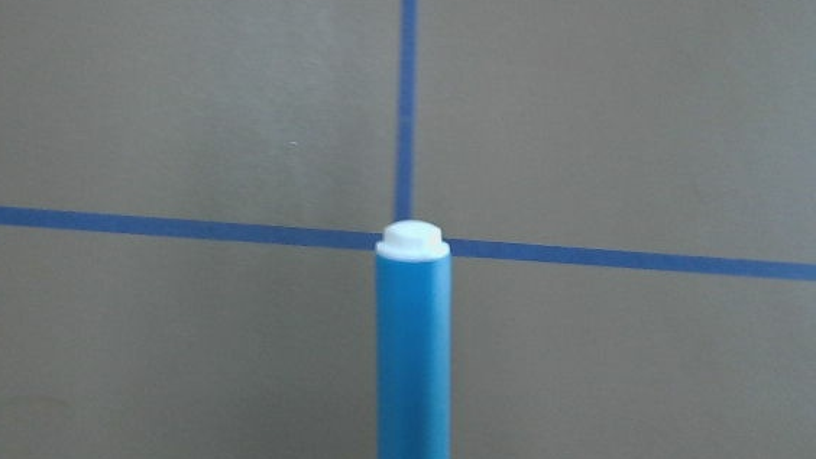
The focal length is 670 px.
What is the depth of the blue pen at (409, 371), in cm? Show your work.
Physical span: about 1.9 cm
Edge pixels: (378, 371), (449, 371)
Span in the image = 449 - 378 = 71 px
Depth = focal length * physical span / span in the image = 670 * 1.9 / 71 = 17.9 cm
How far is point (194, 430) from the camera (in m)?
0.31
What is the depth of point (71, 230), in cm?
34.7
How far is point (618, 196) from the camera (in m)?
0.40
